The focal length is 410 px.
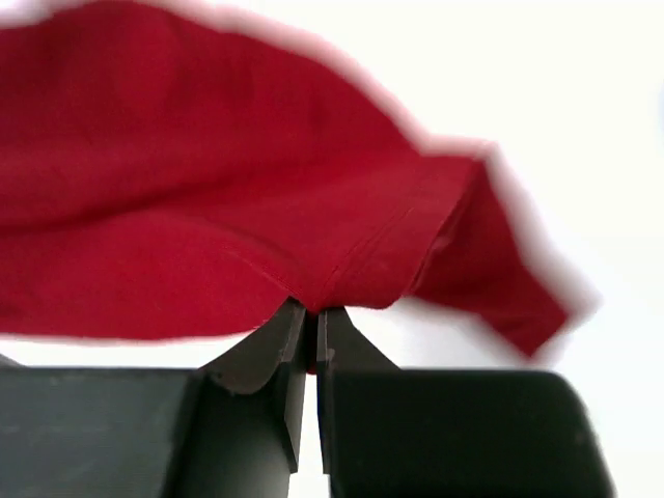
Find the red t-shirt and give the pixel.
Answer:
(209, 208)

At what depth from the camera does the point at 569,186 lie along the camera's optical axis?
0.912 ft

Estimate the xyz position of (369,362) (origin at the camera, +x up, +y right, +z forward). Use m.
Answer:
(-0.022, 0.008, 0.082)

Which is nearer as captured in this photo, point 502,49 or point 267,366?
point 267,366

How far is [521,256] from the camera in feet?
0.944

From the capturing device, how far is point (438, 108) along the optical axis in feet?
0.977

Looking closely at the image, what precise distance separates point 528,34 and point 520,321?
19.6cm

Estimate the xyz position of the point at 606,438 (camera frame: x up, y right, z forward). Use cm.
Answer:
(-14.0, 20.9, 30.7)

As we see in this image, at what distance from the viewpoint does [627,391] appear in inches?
11.57

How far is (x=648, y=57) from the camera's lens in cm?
24.8

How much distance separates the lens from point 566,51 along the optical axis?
262 mm

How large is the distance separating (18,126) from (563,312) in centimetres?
38.9

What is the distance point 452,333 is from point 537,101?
0.602ft

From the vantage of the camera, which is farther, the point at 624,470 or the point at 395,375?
the point at 624,470

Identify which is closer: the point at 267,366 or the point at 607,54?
the point at 267,366

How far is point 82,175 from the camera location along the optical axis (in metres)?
0.250

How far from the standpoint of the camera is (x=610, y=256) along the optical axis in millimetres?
278

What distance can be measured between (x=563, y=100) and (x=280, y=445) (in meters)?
0.290
